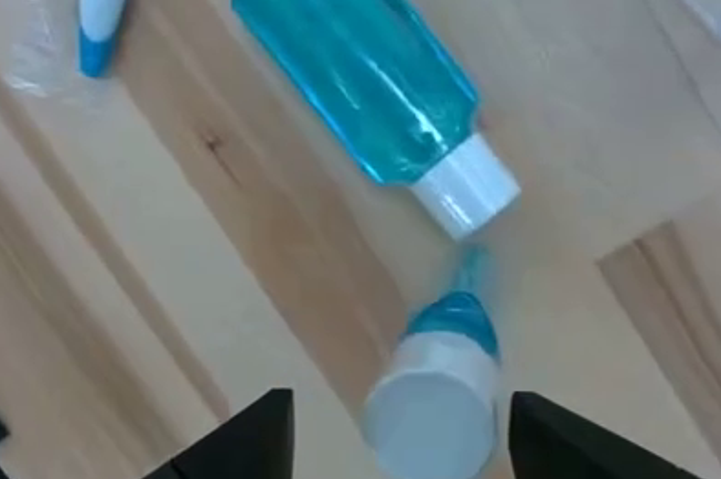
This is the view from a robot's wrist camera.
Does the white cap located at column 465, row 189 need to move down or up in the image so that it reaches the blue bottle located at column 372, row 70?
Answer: Up.
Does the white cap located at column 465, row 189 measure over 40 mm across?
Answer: No.
